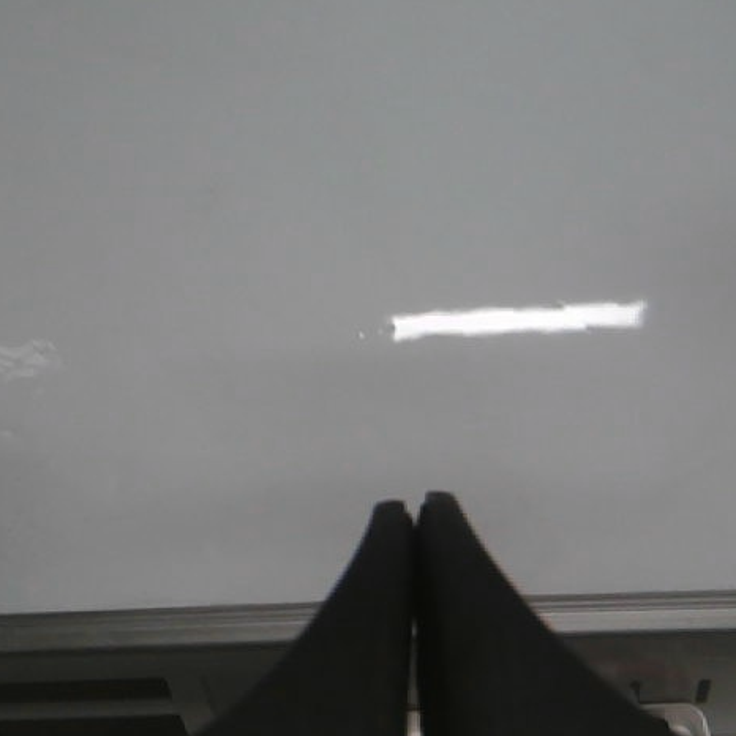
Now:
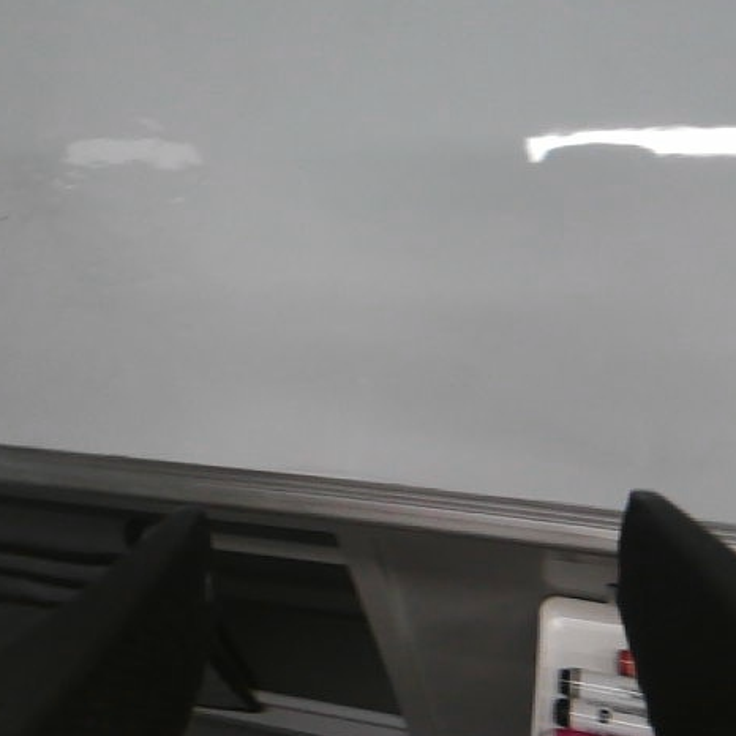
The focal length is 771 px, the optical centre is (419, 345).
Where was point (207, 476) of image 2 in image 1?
[32, 623]
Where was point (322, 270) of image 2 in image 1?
[141, 416]
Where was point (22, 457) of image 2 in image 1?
out of view
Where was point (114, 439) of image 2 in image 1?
out of view
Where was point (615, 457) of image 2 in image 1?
hidden
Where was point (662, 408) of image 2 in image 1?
hidden
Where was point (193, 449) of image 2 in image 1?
[18, 598]
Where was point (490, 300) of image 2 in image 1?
[286, 428]
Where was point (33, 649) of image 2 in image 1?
on the gripper
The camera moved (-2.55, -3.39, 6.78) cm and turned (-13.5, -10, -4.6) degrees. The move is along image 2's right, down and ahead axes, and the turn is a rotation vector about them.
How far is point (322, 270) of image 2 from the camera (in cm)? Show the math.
In image 1: (141, 416)
Lens distortion: small
Corrected for the turn = (141, 416) rotated by (13.5, 10, 4.6) degrees = (287, 217)
Disparity in y = 217 - 270 = -53 px
Pixels from centre = 217 - 345 = -128 px
Depth = (focal length × move down - pixels from centre × move ahead) / disparity = (771 × (-3.39) - (-128) × 6.78) / (-53) = (-2613.69 - (-867.84)) / (-53) = -1745.85 / (-53) = 32.9 cm
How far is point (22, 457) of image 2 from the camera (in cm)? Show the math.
In image 1: out of view, so can't triangulate
Depth ≈ 38.2 cm
